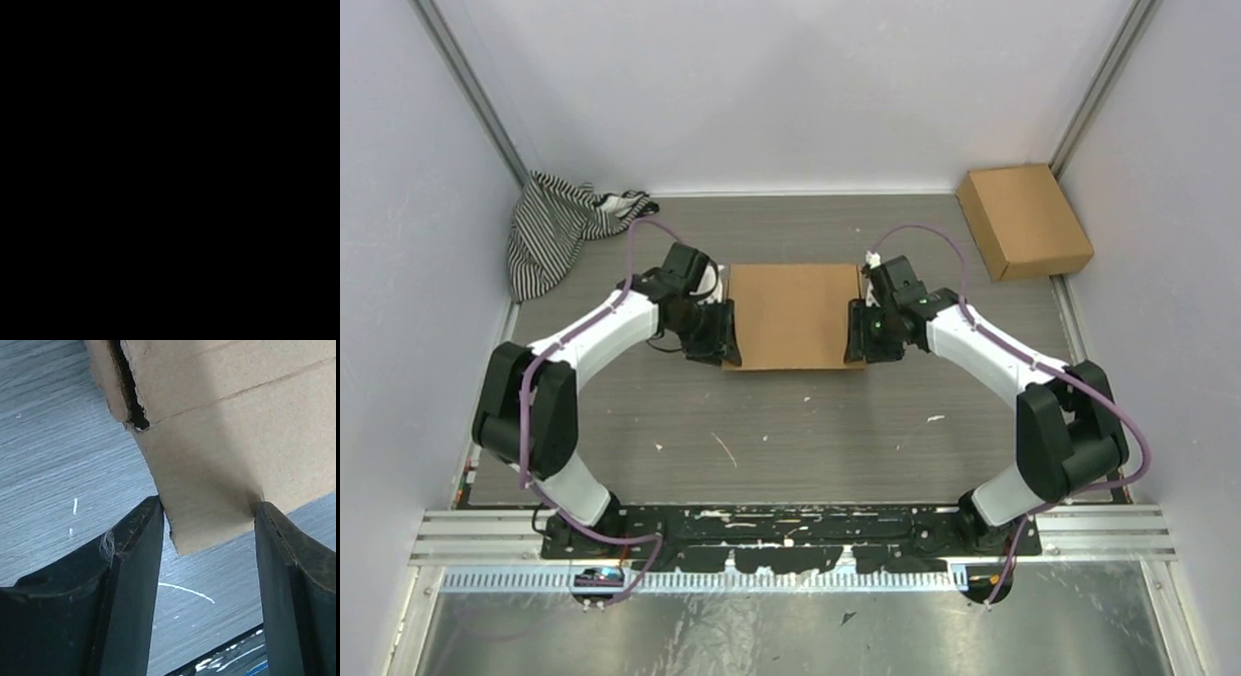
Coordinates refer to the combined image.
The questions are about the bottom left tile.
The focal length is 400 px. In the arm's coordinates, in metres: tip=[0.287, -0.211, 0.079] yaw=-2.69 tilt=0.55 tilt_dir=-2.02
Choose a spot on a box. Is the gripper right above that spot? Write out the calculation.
Box: pixel (312, 343)
Where the gripper would land: (205, 500)
Gap right in the image ≈ 0.036 m
Gap up in the image ≈ 0.057 m
Image right, in the arm's axes = (cos(yaw), sin(yaw)) = (cos(-2.69), sin(-2.69)) = (-0.900, -0.436)
Image up, in the arm's axes = (-sin(yaw), cos(yaw)) = (0.436, -0.900)
Move = gap right × image right + gap up × image up = 0.036 × (-0.900, -0.436) + 0.057 × (0.436, -0.900) = (-0.008, -0.067) m
Goal = tip + move = (0.287, -0.211) + (-0.008, -0.067) = (0.279, -0.278) m
Length of the move = √((-0.008)² + (-0.067)²) = 0.067 m
Lined up (within 0.02 m)? 0.067 ≥ 0.02, so no
